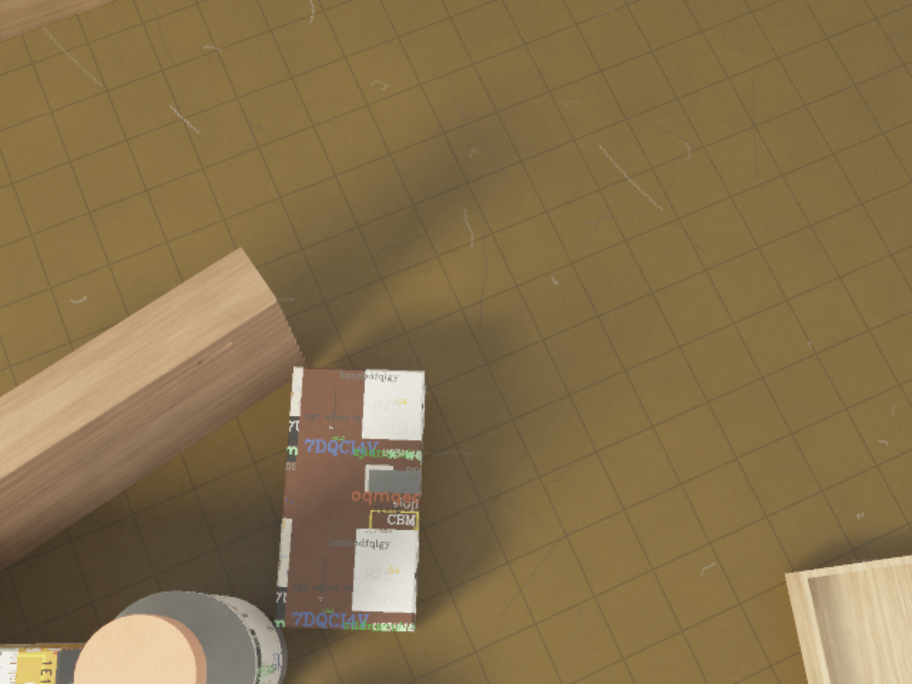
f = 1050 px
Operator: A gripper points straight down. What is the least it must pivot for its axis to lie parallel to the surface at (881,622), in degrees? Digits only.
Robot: 90
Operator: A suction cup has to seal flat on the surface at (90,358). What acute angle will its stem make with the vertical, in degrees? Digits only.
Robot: 0
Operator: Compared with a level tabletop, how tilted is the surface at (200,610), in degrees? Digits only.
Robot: 70
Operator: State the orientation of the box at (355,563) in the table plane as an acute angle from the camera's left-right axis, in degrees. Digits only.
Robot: 88
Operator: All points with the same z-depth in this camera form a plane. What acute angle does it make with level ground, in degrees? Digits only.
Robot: 15
